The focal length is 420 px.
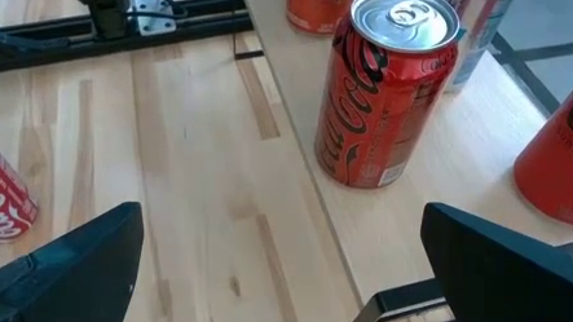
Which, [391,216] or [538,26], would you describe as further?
[538,26]

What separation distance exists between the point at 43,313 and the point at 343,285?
1.214 ft

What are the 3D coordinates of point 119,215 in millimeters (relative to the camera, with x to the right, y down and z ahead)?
(-38, 12, 93)

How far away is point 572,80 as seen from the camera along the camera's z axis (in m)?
1.810

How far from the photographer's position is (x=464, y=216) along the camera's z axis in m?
0.098

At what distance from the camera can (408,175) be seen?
307mm

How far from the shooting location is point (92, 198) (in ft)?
1.453

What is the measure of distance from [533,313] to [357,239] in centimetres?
20.3

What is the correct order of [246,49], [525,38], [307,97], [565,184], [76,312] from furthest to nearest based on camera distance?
[525,38] > [246,49] > [307,97] > [565,184] > [76,312]

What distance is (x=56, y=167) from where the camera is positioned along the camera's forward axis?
0.462m

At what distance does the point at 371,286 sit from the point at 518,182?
0.129 meters

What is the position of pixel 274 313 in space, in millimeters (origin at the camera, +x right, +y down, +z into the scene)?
(-11, 139, 387)

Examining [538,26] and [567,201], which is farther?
[538,26]

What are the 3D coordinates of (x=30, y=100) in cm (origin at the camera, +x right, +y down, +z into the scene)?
(-33.2, -7.9, 51.7)

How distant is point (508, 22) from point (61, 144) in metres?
2.117

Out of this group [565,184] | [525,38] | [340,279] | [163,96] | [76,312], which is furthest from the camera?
[525,38]

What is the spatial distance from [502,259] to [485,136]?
0.274 m

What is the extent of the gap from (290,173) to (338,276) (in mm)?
124

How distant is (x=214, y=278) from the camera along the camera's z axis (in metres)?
0.402

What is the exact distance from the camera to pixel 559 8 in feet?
6.916

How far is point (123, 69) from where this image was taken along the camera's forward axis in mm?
559

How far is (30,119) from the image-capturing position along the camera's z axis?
0.499 meters

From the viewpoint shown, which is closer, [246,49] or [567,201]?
[567,201]
